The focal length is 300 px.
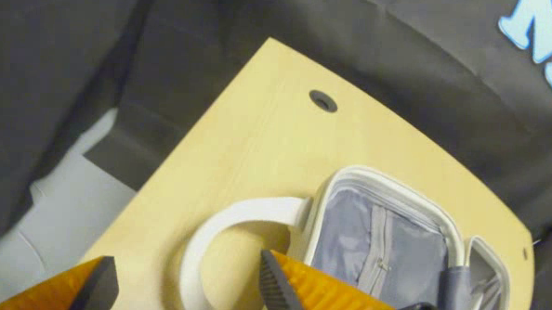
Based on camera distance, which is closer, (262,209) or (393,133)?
(262,209)

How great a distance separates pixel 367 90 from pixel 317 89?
1.256 ft

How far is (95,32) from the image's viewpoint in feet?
2.136

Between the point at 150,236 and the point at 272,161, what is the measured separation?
0.651 feet

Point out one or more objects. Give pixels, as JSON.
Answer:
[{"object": "open case", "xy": [384, 241]}]

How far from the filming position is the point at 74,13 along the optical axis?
0.516m

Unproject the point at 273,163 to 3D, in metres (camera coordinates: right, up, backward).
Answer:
(-0.003, -0.013, -0.393)

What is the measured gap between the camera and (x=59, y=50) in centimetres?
55.0

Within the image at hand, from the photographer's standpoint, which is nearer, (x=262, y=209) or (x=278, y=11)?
(x=262, y=209)

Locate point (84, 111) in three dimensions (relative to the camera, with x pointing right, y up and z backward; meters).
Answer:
(-0.696, 0.179, -0.914)

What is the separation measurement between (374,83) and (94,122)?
3.562ft

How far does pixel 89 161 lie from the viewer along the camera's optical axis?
105.5 cm

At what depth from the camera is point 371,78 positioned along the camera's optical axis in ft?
2.882

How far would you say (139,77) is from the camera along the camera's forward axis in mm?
1081

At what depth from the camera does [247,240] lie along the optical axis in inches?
11.52

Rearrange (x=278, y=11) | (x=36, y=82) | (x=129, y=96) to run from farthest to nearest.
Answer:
1. (x=129, y=96)
2. (x=278, y=11)
3. (x=36, y=82)

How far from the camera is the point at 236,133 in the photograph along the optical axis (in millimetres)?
395
